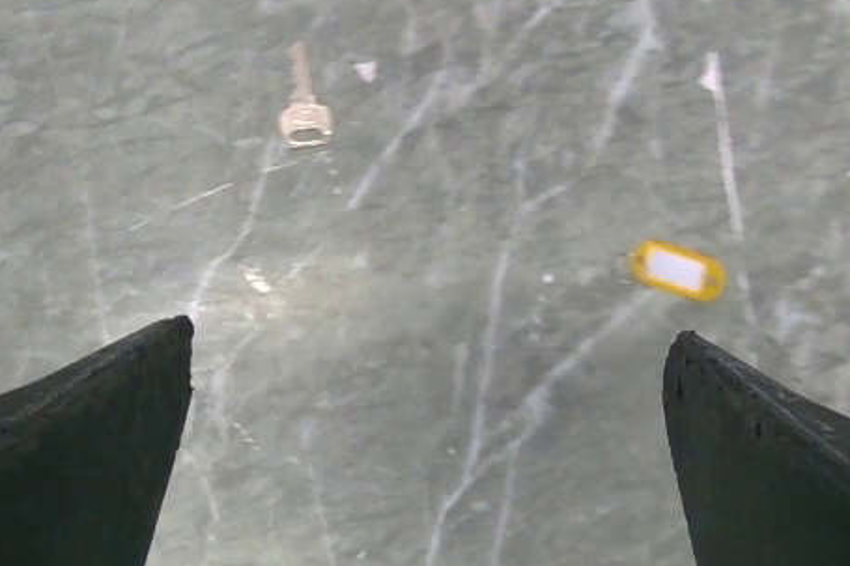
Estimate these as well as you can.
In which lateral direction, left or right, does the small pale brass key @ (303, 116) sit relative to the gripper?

left

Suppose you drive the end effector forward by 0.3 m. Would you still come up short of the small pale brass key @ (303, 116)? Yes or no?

no

